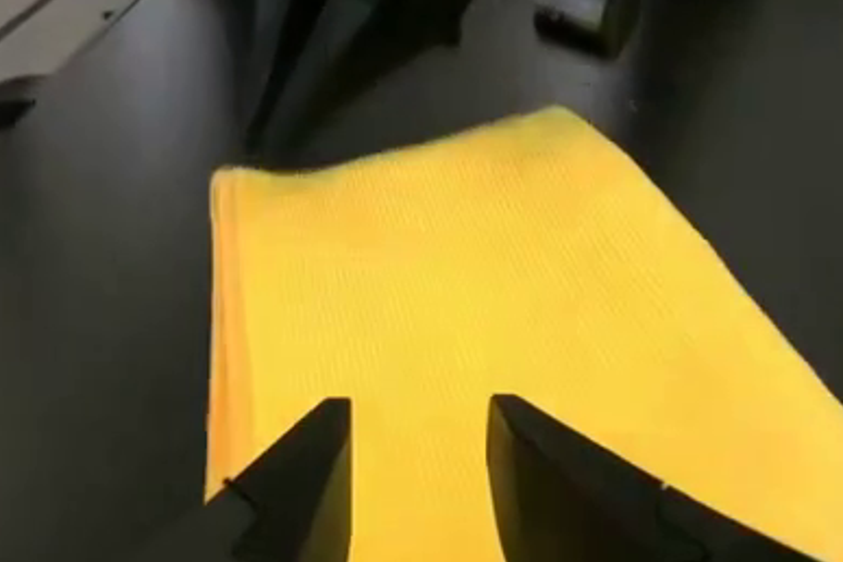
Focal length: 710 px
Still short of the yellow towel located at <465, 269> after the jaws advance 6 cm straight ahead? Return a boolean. true
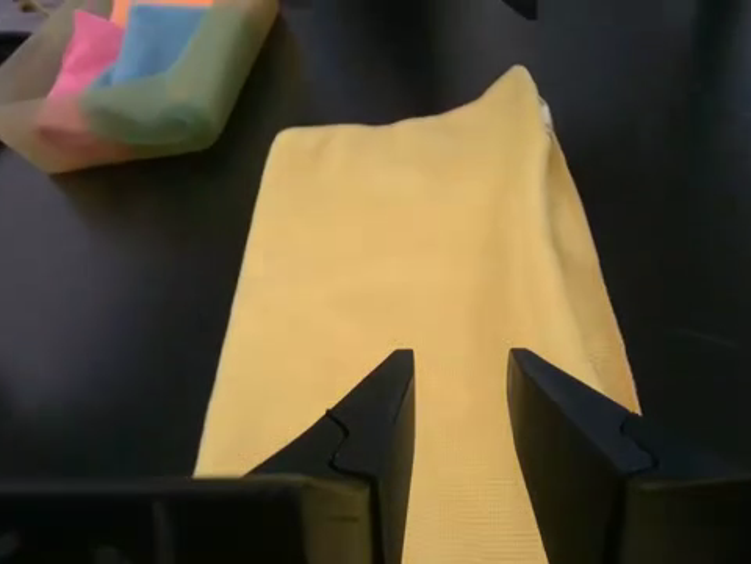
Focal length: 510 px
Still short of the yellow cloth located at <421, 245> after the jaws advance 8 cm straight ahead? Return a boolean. true
